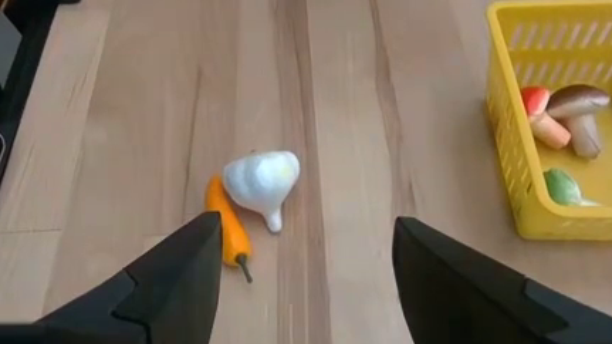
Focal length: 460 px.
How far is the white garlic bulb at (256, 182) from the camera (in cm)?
22.3
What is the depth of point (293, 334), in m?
0.209
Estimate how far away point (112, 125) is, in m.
0.280
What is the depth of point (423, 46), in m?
0.287
